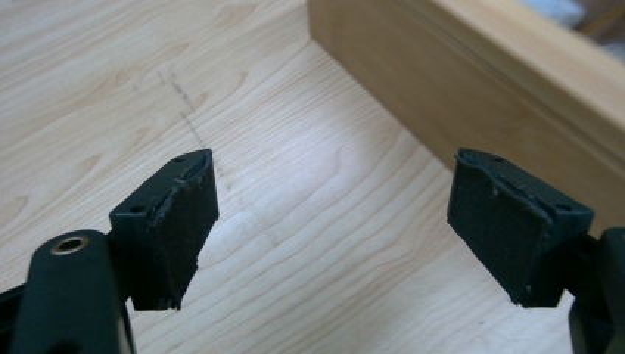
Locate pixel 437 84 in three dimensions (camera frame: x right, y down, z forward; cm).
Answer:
(6.2, -4.6, 16.0)

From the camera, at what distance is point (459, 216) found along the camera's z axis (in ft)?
0.317

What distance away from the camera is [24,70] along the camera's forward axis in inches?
10.13

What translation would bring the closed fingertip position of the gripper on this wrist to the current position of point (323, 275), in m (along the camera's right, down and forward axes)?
(-0.004, 0.050, 0.058)

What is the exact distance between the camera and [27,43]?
272 mm

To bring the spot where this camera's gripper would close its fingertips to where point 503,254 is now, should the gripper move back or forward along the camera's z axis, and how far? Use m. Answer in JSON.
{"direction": "back", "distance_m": 0.031}

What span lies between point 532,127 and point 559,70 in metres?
0.024

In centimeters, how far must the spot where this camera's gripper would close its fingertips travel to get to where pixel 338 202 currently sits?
7.7

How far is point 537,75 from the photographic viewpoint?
11.5 centimetres

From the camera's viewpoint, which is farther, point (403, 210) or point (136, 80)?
point (136, 80)

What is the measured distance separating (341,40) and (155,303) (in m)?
0.193

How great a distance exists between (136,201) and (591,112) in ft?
0.463

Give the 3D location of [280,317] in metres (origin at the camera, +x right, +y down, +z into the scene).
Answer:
(-0.016, 0.071, 0.162)

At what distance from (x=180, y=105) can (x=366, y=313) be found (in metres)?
0.184

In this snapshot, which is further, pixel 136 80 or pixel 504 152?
pixel 136 80

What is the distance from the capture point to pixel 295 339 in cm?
15.7

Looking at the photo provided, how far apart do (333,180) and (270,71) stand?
0.101m

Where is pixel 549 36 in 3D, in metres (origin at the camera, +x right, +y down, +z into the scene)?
(0.088, -0.053, 0.119)

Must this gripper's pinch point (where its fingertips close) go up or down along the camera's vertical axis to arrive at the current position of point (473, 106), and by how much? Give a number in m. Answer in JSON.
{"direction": "up", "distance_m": 0.035}

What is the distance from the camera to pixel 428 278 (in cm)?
16.5

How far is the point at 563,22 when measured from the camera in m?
0.155

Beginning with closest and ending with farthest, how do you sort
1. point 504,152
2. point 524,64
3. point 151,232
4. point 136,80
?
point 151,232 → point 524,64 → point 504,152 → point 136,80

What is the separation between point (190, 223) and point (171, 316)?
4.31 inches

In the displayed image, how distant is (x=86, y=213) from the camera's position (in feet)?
0.642

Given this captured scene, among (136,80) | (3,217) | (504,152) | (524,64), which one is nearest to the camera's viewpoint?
(524,64)

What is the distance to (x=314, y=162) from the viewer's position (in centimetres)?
19.9

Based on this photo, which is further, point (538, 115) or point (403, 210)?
point (403, 210)
